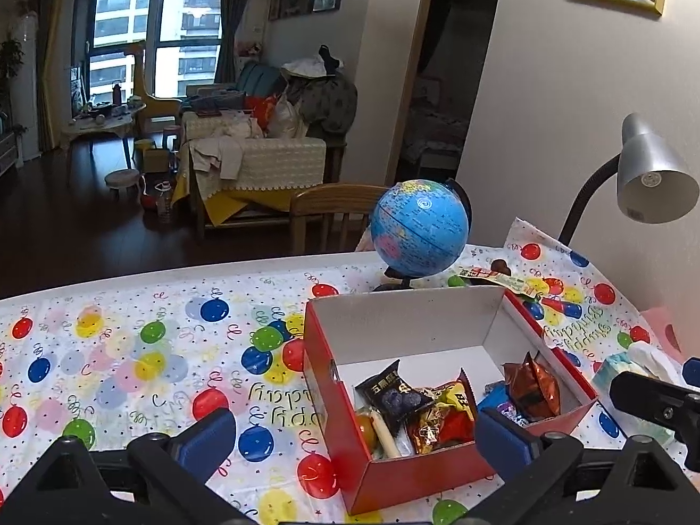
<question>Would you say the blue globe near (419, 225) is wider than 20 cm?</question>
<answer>nope</answer>
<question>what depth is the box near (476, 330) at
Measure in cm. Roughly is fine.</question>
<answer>56 cm or so.</answer>
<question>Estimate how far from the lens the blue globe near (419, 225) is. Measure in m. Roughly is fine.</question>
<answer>The depth is 0.50 m.</answer>
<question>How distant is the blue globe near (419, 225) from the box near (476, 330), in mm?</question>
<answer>About 179 mm apart.</answer>
